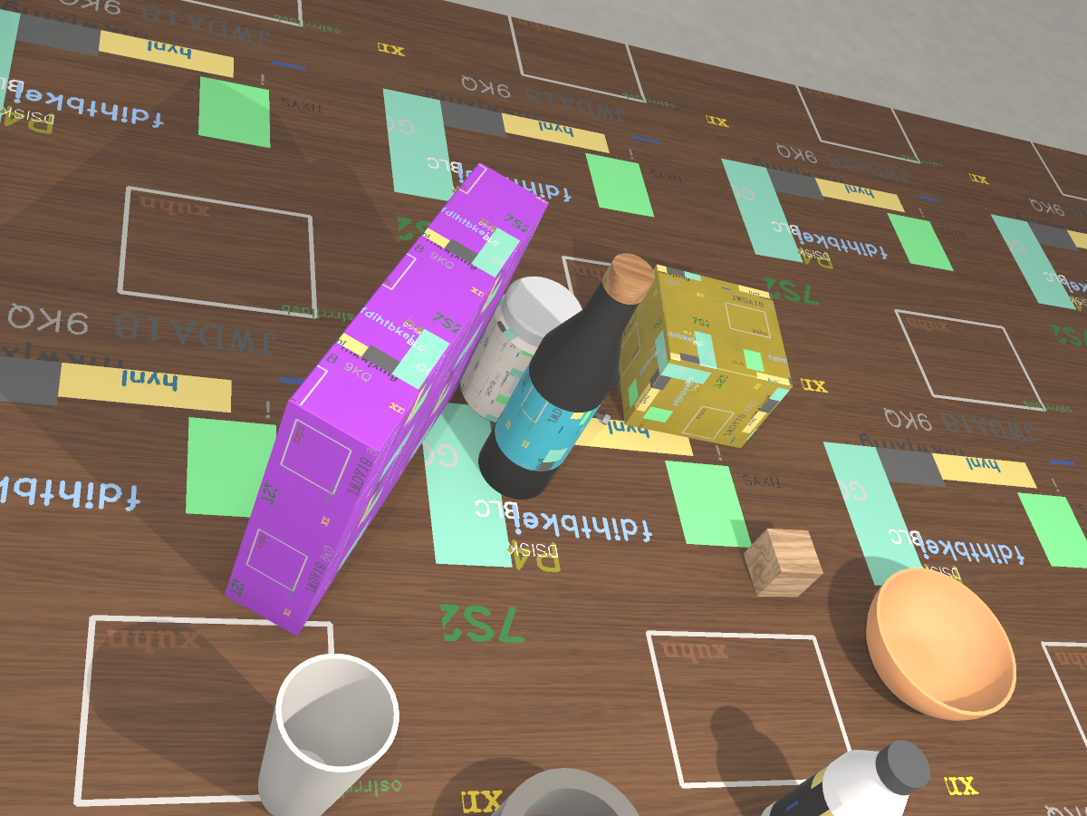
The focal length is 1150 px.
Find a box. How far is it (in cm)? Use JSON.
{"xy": [378, 398], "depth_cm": 62.7}
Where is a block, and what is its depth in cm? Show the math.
Pixel: (783, 563)
Edges: (771, 528), (793, 595)
Apparent span = sqrt((793 - 771)^2 + (595 - 528)^2) = 71 px
Real span: about 5.9 cm
Distance from the camera = focal length * real span / apparent span = 1150 * 5.9 / 71 = 95.6 cm
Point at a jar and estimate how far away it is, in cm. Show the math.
Pixel: (514, 341)
Edges: (466, 401), (557, 283)
Apparent span = sqrt((557 - 466)^2 + (401 - 283)^2) = 149 px
Real span: about 12.1 cm
Distance from the camera = focal length * real span / apparent span = 1150 * 12.1 / 149 = 93.4 cm
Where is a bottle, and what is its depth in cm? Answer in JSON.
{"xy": [859, 784], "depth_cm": 71.5}
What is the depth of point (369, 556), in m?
0.819
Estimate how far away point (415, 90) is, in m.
1.168
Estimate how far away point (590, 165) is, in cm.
119.9
